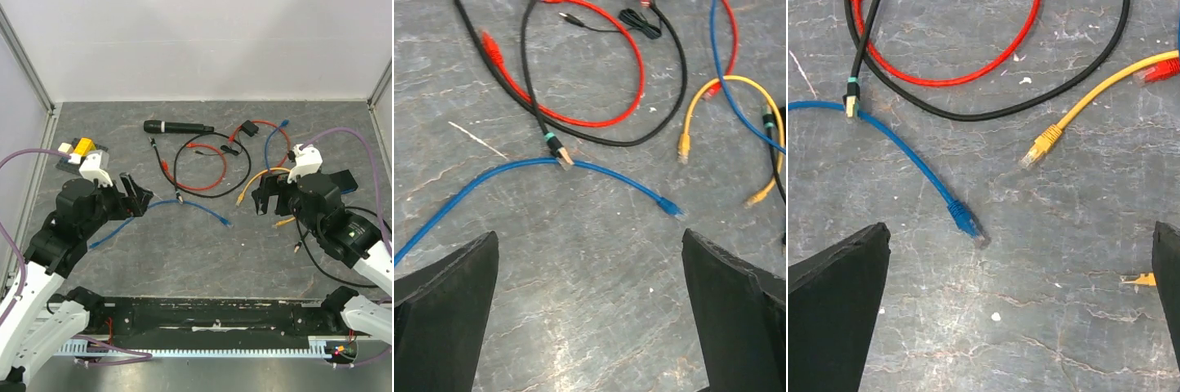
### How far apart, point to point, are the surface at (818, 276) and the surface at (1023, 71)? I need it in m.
0.330

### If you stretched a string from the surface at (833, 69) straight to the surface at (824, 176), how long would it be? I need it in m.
0.109

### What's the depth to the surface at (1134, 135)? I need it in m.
0.358

